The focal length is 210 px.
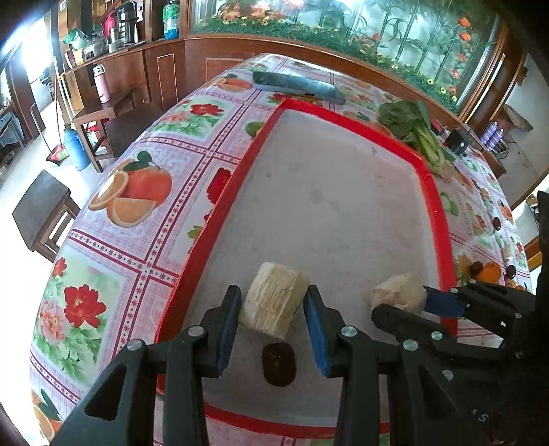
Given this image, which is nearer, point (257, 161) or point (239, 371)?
point (239, 371)

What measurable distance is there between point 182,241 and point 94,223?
0.083 metres

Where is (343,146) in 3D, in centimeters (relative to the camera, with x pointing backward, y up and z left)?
(-22.9, 10.9, -8.7)

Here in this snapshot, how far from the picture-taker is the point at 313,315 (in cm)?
9.5

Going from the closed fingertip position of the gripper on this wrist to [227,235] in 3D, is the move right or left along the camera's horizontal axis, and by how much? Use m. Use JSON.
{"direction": "left", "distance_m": 0.031}

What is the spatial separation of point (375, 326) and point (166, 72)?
56.47 inches

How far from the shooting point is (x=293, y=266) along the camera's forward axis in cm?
14.6

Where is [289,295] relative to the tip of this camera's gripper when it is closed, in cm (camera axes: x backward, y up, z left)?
(2.7, 0.5, -0.9)

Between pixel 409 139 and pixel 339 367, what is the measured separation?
35.0cm

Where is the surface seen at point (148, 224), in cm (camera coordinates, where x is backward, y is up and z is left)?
(-13.9, 0.9, 9.2)

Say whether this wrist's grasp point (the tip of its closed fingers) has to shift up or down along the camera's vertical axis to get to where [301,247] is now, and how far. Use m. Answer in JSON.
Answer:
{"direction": "up", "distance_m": 0.027}

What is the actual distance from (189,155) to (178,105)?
124 mm

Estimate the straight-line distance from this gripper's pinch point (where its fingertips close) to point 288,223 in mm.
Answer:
56

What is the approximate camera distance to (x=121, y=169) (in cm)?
15.6

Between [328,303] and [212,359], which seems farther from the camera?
[328,303]

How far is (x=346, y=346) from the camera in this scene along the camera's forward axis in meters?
0.071

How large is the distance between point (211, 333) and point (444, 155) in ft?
1.595

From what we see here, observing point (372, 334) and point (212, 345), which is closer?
point (212, 345)

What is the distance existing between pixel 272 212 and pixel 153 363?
0.133m

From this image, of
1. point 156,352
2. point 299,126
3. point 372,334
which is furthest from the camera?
point 299,126

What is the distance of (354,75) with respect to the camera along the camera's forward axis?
2.720 feet

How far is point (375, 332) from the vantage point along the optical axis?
0.427 feet

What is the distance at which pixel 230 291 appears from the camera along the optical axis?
0.360ft

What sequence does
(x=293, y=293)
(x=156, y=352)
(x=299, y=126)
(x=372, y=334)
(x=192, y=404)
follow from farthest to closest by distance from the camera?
(x=299, y=126) > (x=372, y=334) > (x=293, y=293) > (x=156, y=352) > (x=192, y=404)

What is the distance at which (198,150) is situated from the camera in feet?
0.603

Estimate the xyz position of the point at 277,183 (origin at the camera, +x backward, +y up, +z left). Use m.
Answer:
(-0.181, 0.046, -0.005)

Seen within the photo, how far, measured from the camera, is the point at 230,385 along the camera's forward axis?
0.101m
